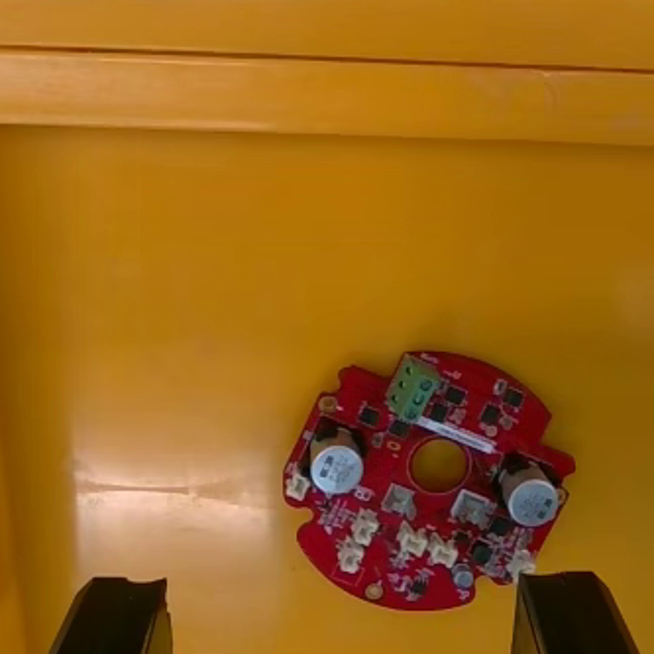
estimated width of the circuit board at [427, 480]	8.9 centimetres
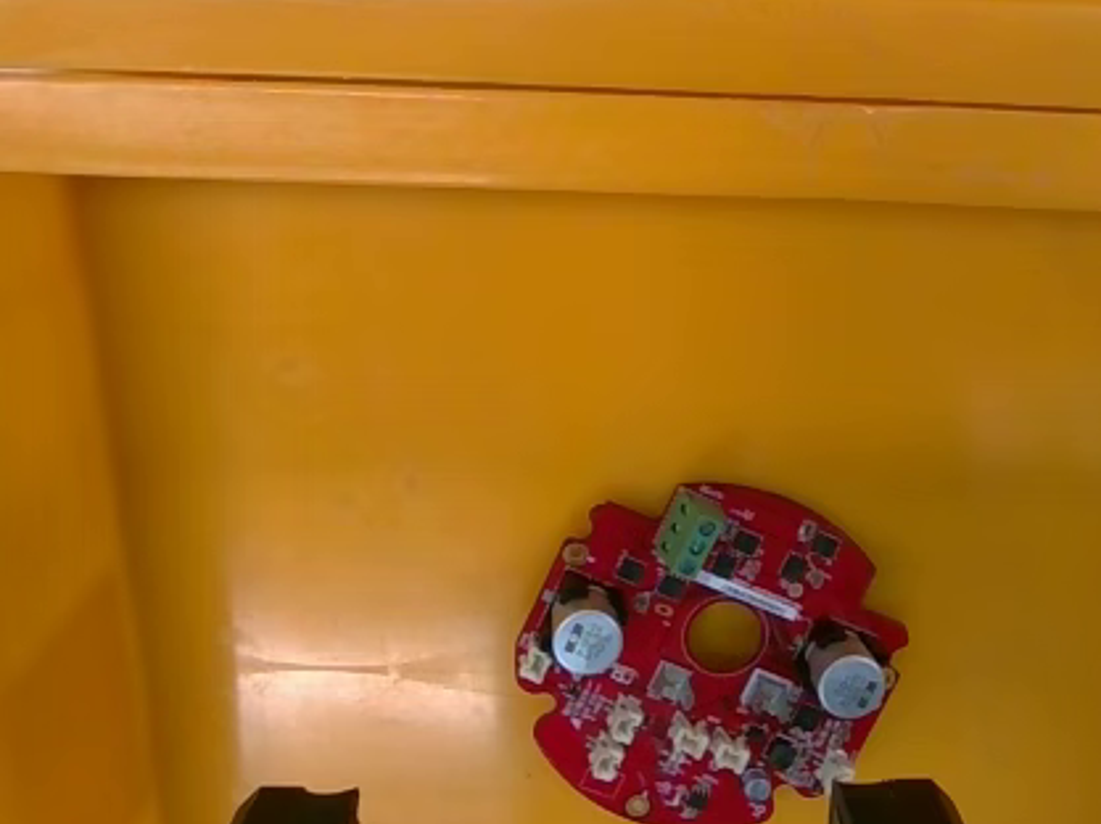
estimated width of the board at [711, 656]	9.0 centimetres
